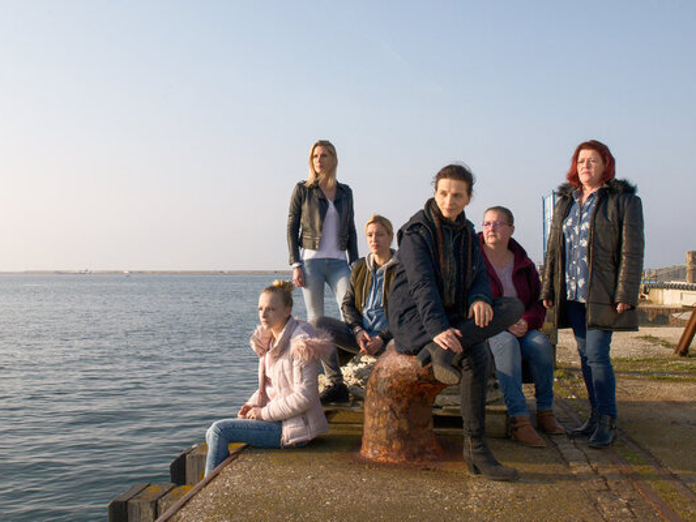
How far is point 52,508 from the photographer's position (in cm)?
859

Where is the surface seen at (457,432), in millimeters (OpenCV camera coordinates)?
(858, 1344, 5187)

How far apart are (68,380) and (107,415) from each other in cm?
578

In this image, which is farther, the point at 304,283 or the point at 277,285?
the point at 304,283

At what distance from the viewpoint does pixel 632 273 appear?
4.88 m

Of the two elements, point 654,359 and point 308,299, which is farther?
point 654,359

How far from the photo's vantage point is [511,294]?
18.4ft

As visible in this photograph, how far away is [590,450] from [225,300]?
73881 millimetres

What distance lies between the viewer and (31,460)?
1073 centimetres

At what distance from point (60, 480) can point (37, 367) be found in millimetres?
13319

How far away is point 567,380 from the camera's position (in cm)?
820

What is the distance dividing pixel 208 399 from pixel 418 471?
12.1 m

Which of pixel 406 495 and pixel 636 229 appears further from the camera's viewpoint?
pixel 636 229

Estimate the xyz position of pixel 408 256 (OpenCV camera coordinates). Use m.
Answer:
(0.38, -0.03, 4.23)

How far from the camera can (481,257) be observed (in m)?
4.45

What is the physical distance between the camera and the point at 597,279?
5009 mm

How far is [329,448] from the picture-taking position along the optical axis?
4749 mm

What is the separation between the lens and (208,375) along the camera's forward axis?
19729 mm

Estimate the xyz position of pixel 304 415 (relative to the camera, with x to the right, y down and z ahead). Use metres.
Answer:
(-0.31, 1.10, 4.70)

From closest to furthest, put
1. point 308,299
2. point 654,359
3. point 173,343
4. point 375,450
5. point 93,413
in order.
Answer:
point 375,450, point 308,299, point 654,359, point 93,413, point 173,343

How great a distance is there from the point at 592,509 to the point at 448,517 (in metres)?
0.80

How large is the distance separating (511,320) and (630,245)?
1383 mm

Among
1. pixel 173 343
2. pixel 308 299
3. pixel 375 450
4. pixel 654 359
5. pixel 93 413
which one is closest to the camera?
pixel 375 450
